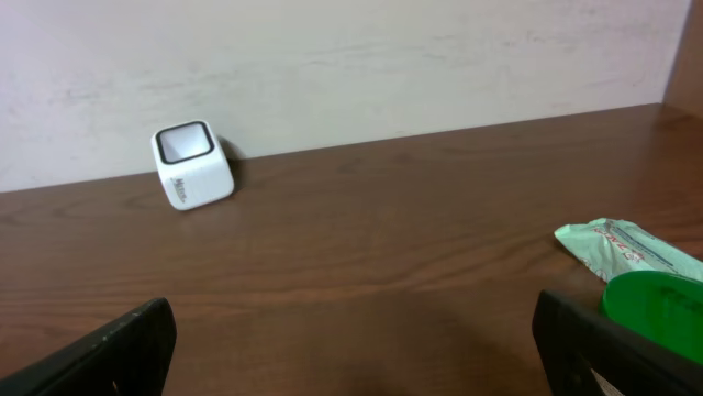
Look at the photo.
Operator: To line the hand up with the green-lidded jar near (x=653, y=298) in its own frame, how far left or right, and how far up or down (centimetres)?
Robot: Right: 16.3 centimetres; down: 5.8 centimetres.
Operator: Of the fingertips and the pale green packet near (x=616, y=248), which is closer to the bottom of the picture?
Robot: The fingertips.
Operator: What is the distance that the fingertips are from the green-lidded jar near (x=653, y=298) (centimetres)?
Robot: 19.1 centimetres.
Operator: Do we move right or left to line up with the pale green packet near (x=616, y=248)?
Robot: Right.
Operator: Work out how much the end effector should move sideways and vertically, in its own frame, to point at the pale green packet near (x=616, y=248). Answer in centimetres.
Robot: Right: 22.2 centimetres; down: 8.9 centimetres.
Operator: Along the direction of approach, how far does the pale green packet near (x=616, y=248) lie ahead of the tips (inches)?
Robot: 7.0 inches.
